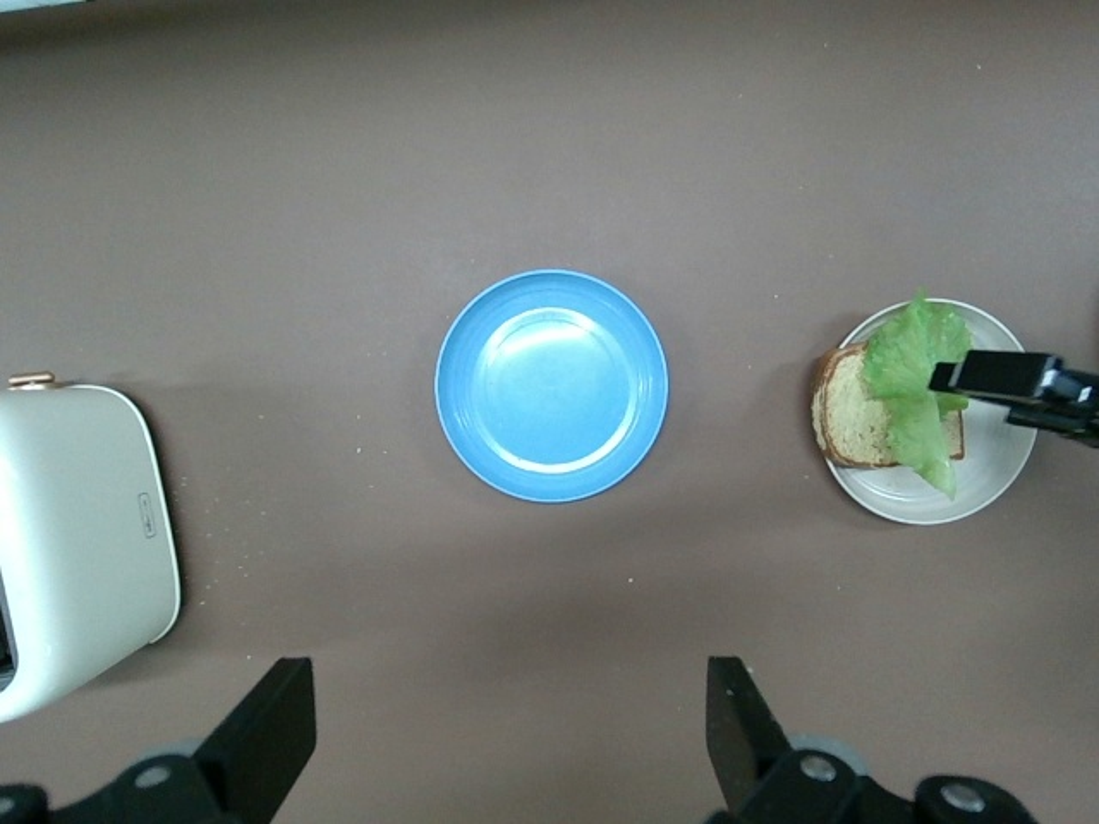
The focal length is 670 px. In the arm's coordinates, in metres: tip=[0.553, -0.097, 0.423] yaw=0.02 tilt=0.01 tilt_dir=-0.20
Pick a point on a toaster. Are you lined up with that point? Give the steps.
Toaster: at (78, 515)
Where the gripper would land: (539, 446)
Offset right in the image: about -0.329 m
Offset up in the image: about -0.027 m
Image right, in the arm's axes = (cos(yaw), sin(yaw)) = (cos(0.02), sin(0.02)) = (1.000, 0.020)
Image up, in the arm's axes = (-sin(yaw), cos(yaw)) = (-0.020, 1.000)
Move = offset right * image right + offset up * image up = -0.329 * (1.000, 0.020) + (-0.027) * (-0.020, 1.000) = (-0.328, -0.034) m
Target = tip + move = (0.553, -0.097) + (-0.328, -0.034) = (0.225, -0.131) m
Distance to move = sqrt((-0.328)^2 + (-0.034)^2) = 0.330 m
Lined up (within 0.02 m)? 0.330 >= 0.02, so no
